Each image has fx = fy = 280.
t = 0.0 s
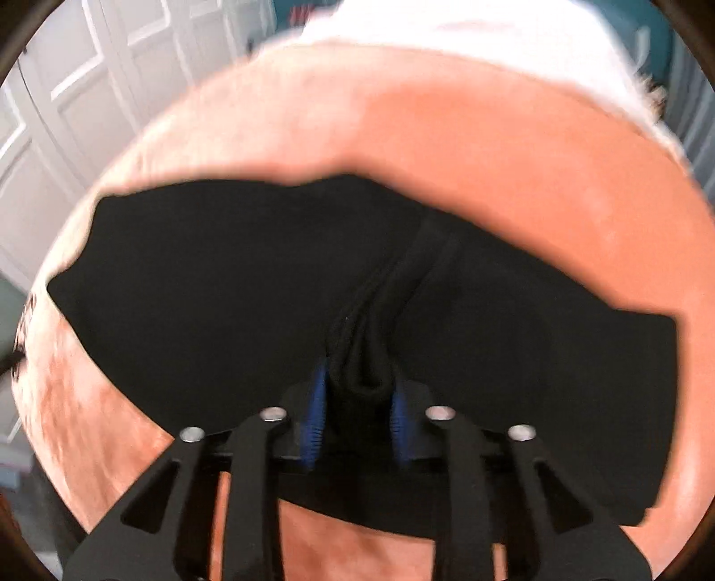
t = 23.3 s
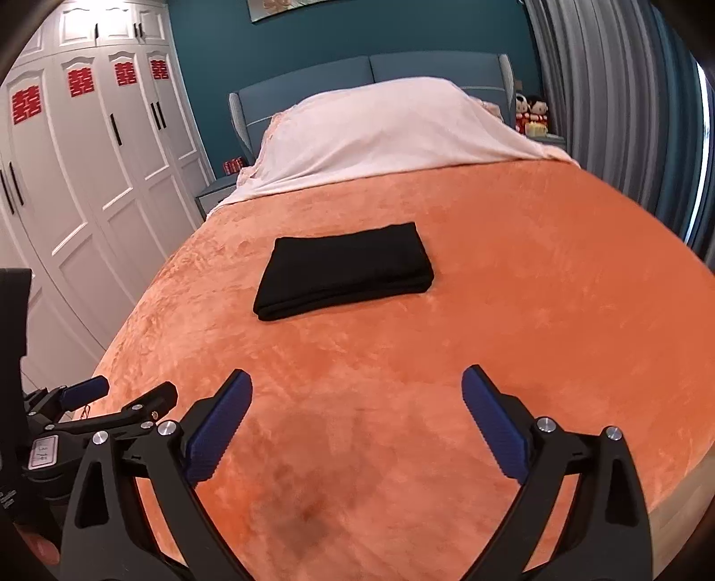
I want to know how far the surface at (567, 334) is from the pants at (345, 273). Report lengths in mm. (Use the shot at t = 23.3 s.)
They're about 385 millimetres apart.
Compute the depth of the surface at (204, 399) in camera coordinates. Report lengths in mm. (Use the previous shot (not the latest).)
Estimated at 135 millimetres.
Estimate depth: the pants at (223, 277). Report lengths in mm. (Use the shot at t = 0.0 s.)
Around 178 millimetres.
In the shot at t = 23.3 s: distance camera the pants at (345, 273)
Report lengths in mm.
Looks like 482 millimetres.
